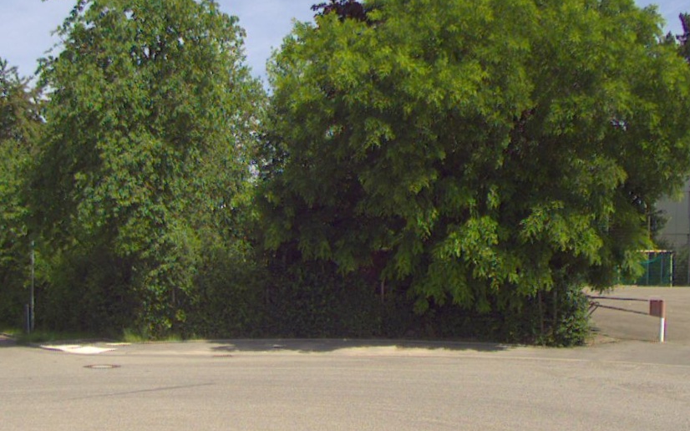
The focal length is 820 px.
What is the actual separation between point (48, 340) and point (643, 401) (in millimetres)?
16599

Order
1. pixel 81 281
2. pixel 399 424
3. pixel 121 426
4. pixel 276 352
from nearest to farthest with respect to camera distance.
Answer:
pixel 121 426 < pixel 399 424 < pixel 276 352 < pixel 81 281

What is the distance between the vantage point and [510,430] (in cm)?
918

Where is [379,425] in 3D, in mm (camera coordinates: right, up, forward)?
(371, -2233, 9068)

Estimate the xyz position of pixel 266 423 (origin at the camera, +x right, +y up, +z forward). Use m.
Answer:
(-0.88, -2.22, 9.01)

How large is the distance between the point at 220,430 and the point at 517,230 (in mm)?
13202

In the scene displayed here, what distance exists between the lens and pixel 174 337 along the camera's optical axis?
70.9 ft

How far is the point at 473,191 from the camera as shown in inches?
831

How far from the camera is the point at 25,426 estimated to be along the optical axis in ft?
27.5

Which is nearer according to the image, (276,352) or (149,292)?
(276,352)

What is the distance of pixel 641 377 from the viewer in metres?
14.4

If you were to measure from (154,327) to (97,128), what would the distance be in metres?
5.63

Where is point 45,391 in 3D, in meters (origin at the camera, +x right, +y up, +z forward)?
(-4.32, -2.43, 11.31)

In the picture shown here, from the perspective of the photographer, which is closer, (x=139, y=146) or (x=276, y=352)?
(x=276, y=352)

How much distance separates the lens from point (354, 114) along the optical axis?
19.3m

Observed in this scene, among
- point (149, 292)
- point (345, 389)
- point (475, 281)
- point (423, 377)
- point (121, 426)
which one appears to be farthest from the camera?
point (149, 292)

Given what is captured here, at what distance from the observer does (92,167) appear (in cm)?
2250

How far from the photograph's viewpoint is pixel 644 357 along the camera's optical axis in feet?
58.9

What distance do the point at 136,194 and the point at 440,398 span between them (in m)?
13.5

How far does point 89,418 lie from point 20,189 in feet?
58.7

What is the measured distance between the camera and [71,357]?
16992 mm

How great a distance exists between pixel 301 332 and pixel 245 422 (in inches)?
525

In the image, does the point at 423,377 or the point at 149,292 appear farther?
the point at 149,292
